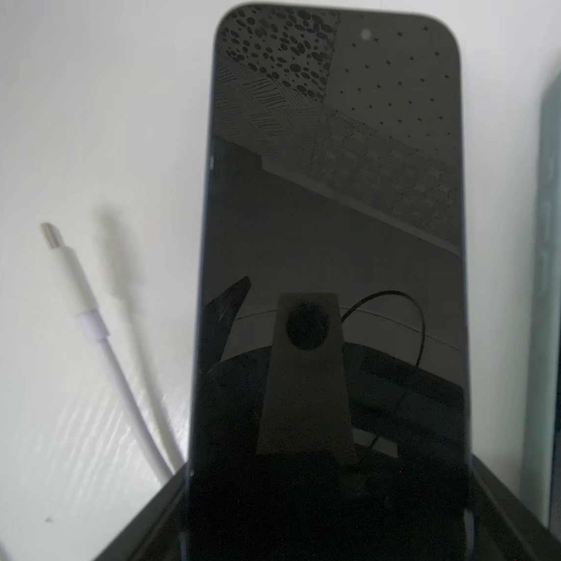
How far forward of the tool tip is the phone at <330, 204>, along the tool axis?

approximately 32 mm

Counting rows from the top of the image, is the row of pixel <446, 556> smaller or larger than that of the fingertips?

larger

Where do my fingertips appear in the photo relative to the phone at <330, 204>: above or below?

below

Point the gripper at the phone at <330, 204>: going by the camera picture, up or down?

up

